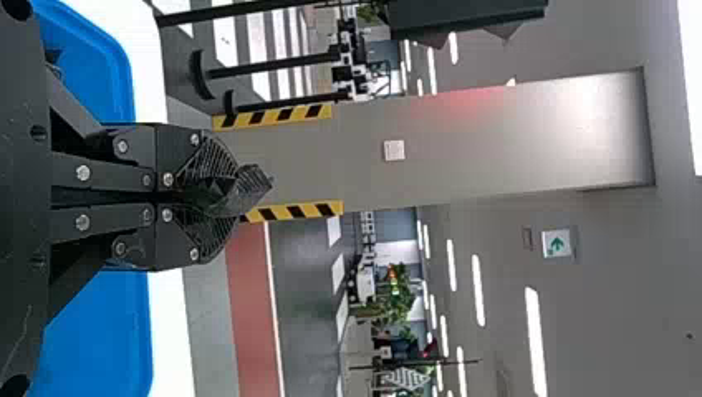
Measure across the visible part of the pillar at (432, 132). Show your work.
Physical size ≈ 67.7 cm
Endpoints: (429, 95), (439, 203)
Size in the image = √((439 − 429)² + (203 − 95)²) = 108 px
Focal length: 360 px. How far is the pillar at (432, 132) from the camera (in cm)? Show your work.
Depth = focal length × physical size ÷ size in the image = 360 × 67.7 ÷ 108 = 225.7 cm
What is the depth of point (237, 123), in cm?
235.1
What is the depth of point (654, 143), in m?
2.100
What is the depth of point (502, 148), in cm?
220.5
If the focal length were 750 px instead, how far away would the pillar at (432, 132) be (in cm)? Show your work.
Depth = focal length × physical size ÷ size in the image = 750 × 67.7 ÷ 108 = 470.1 cm
